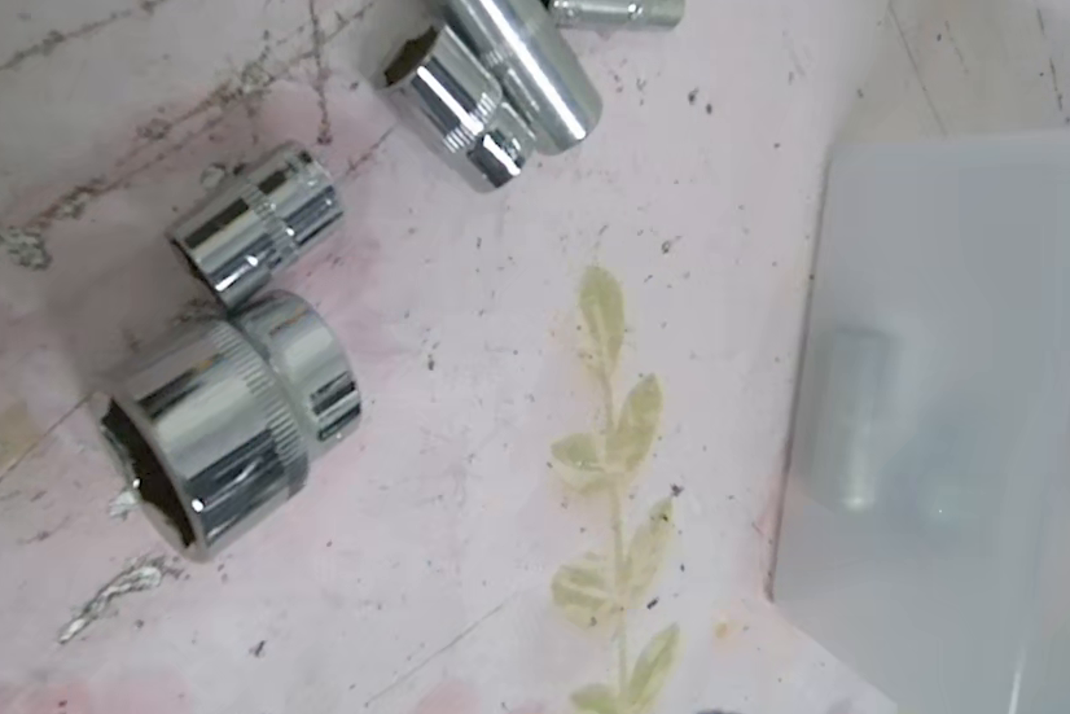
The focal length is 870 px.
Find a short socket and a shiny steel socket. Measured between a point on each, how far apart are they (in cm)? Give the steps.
Short socket: at (446, 95), depth ≈ 15.6 cm
Shiny steel socket: at (222, 414), depth ≈ 12.7 cm
Gap in the image plane ≈ 5.8 cm
Depth gap = 15.6 - 12.7 = 2.9 cm
Total distance = √(gap in the image plane² + depth gap²) = √(5.8² + 2.9²) = 6.5 cm
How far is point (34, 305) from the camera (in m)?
0.138
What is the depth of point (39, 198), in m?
0.136
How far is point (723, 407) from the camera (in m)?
0.236
